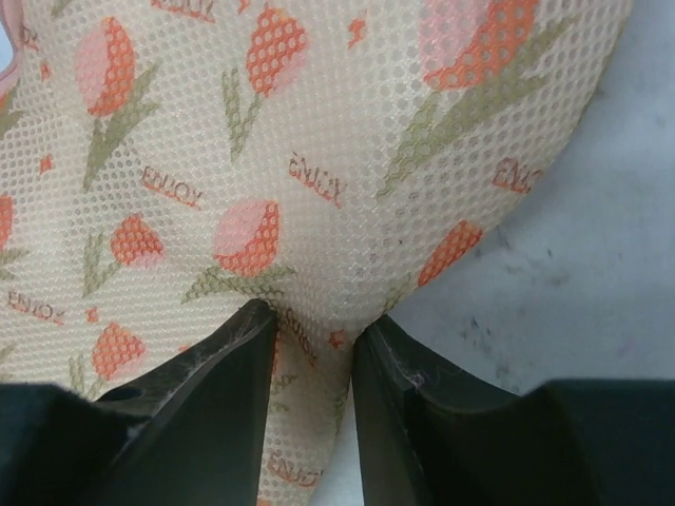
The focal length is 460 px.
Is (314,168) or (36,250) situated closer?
(314,168)

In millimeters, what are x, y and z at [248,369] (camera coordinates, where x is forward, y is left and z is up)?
(109, 21, -28)

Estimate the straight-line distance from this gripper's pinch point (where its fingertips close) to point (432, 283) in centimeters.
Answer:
4.2

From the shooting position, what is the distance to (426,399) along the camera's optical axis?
0.220 ft

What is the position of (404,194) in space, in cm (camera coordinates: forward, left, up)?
(11.8, -1.7, 1.5)

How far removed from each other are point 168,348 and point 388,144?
0.327 feet

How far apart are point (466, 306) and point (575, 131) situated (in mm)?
62

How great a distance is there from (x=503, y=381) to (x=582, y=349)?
0.084 feet

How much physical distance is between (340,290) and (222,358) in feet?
0.14

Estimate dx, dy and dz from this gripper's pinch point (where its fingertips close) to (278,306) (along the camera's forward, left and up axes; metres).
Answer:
(-0.009, 0.009, 0.002)

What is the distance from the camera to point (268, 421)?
5.79 inches

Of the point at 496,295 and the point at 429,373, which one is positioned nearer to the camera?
the point at 429,373

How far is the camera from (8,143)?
15.2 centimetres

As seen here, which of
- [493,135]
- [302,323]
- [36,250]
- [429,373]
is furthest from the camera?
[36,250]

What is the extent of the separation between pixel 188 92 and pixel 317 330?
80 mm

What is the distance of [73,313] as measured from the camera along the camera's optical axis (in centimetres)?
15.8

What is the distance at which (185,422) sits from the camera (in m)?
0.06

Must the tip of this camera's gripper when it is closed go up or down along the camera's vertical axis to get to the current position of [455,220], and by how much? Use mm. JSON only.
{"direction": "up", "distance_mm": 26}

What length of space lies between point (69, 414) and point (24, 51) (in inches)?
6.22

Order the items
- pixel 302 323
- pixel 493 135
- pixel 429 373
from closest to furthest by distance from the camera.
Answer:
pixel 429 373 < pixel 493 135 < pixel 302 323

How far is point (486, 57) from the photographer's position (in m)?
0.11

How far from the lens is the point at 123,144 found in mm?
141

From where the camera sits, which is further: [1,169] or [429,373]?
[1,169]

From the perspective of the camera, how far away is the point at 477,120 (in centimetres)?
11.3

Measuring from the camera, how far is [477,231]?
0.415 feet

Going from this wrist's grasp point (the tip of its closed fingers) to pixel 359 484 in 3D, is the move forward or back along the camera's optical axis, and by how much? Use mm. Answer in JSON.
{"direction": "forward", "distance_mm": 23}

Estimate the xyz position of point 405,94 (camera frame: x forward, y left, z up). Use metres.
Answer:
(0.115, -0.017, 0.040)
